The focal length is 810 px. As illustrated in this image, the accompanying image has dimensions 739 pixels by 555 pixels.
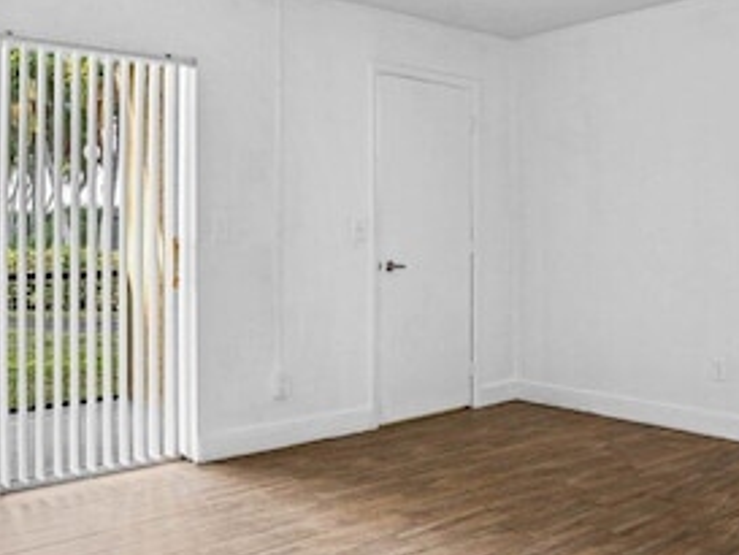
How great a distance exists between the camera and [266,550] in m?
3.16

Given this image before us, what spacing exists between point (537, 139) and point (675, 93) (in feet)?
3.47

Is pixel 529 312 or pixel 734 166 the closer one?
pixel 734 166

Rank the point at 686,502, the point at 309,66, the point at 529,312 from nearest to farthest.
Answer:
1. the point at 686,502
2. the point at 309,66
3. the point at 529,312

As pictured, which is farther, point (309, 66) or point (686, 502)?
point (309, 66)

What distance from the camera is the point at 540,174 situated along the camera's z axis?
5.88 m

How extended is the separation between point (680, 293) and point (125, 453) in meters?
3.43

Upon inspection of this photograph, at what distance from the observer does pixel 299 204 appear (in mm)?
4757

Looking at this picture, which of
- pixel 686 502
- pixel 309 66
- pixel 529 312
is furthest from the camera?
pixel 529 312

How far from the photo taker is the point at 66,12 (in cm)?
378

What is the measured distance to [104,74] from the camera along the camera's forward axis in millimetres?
3949

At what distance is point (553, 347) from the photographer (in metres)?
5.87

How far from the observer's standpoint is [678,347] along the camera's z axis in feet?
17.0

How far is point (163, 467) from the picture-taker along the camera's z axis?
4255mm

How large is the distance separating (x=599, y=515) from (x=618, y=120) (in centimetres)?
281

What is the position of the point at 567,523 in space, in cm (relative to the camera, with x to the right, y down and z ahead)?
(82, 103, 350)

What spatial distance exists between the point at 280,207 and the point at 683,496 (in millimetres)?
2546

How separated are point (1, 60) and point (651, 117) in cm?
384

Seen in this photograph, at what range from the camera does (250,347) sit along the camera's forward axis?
4.54 metres

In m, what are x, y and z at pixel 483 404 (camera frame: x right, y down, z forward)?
(0.79, 0.88, 5.78)

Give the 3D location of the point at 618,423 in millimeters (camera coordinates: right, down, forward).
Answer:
(1585, 927, 5326)

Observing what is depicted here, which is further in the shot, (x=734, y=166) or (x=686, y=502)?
(x=734, y=166)

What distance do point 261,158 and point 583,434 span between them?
2.55 m
